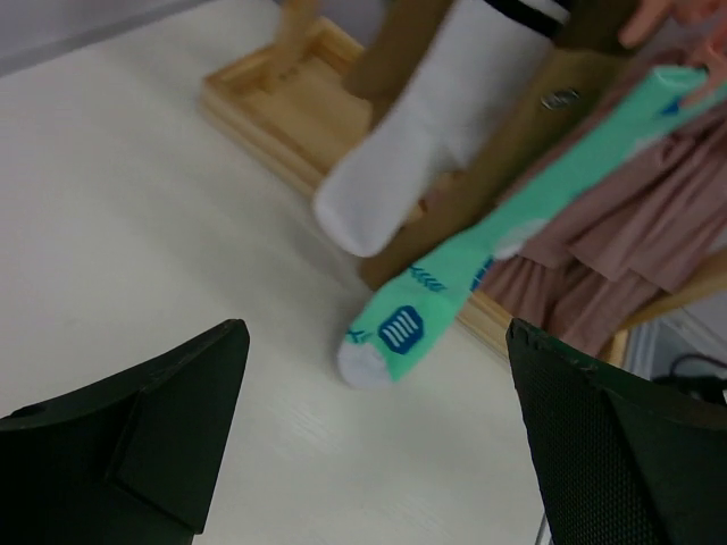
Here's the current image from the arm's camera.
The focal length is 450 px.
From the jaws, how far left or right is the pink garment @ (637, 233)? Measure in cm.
About 23.9 cm right.
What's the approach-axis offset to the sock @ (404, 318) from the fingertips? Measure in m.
Still 0.158 m.
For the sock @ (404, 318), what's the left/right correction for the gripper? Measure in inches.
I'd say 1.2 in right.
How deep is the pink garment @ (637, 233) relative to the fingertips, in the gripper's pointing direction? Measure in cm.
20.4 cm from the fingertips.
